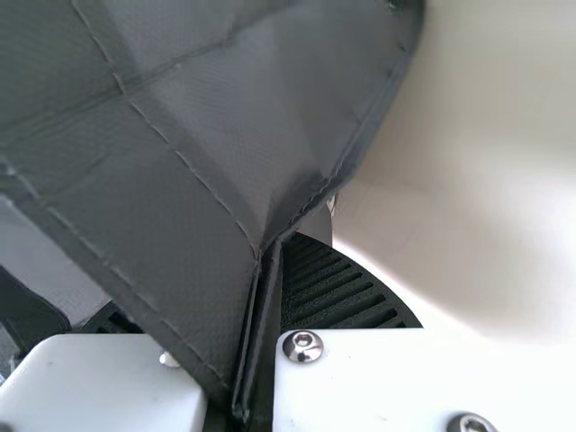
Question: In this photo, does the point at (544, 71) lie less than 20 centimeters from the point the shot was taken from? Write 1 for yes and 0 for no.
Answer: 0

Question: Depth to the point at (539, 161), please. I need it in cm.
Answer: 24.2 centimeters.

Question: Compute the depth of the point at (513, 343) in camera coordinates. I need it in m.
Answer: 0.224 meters.

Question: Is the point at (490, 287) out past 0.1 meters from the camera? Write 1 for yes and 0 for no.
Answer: 1

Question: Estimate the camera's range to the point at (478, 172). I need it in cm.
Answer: 26.8 centimeters.

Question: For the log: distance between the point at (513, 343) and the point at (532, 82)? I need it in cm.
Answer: 18.8 centimeters.

